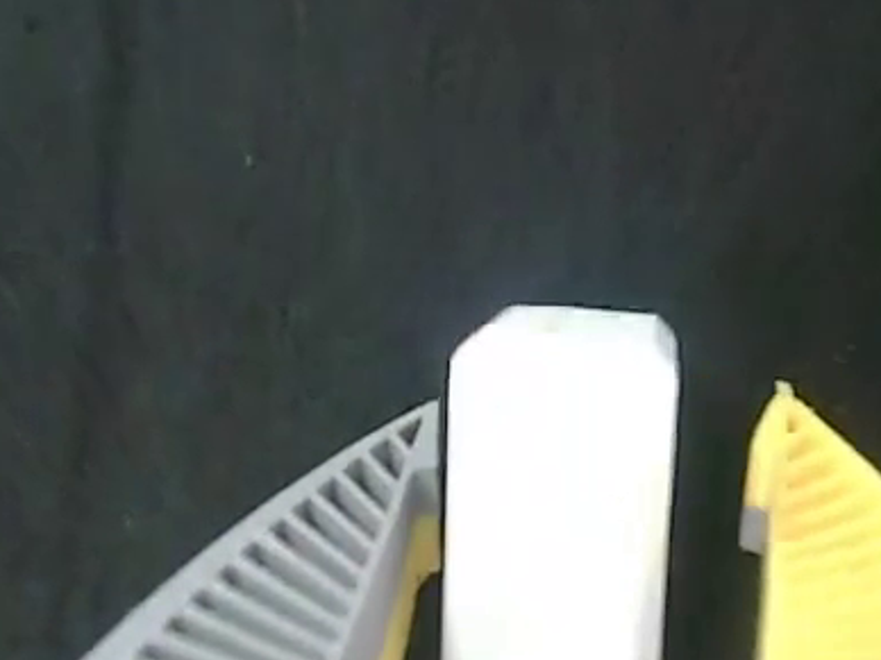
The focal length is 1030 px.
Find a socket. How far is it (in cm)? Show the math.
Location: (557, 584)
Opposite edges: (444, 567), (667, 572)
Span in pixels = sqrt((667 - 444)^2 + (572 - 567)^2) = 223 px
Real span: about 2.2 cm
Distance = focal length * real span / span in pixels = 1030 * 2.2 / 223 = 10.2 cm
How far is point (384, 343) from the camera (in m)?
0.134
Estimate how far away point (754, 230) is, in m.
0.134
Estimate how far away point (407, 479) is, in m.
0.111
